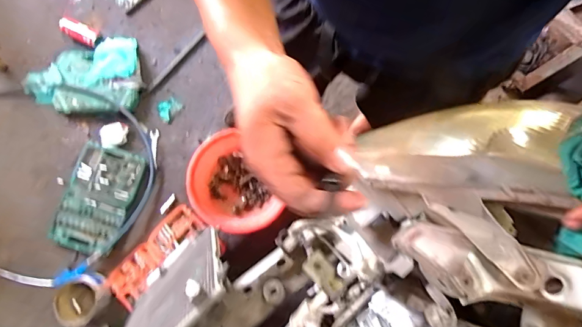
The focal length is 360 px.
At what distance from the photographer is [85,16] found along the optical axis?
4.991 feet

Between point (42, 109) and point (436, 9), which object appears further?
point (42, 109)

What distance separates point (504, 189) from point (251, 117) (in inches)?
11.70

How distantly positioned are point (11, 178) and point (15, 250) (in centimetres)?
28.7

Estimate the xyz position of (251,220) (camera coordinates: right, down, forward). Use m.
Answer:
(-0.147, 0.211, 1.346)

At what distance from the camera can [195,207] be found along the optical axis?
4.311ft

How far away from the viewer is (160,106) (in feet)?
4.797

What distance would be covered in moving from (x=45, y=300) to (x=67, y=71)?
88.9cm

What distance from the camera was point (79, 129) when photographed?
144.8 centimetres

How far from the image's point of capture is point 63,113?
1430 mm

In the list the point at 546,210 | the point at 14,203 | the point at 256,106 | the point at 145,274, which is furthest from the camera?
the point at 14,203

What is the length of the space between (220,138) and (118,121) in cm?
43.2

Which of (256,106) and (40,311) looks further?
(40,311)

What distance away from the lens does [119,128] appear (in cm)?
143.1

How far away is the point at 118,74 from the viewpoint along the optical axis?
1434 mm

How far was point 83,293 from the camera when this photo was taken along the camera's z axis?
1305mm

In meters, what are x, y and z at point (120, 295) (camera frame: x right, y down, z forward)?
(-0.603, 0.466, 1.298)

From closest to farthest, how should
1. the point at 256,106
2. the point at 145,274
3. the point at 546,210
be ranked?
the point at 256,106, the point at 546,210, the point at 145,274

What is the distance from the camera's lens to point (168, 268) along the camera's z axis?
125.9 cm

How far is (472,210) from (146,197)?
4.121ft

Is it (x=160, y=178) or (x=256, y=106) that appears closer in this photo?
(x=256, y=106)

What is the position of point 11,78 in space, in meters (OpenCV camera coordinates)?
(-1.151, -0.351, 1.487)

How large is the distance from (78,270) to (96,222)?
17.1 centimetres
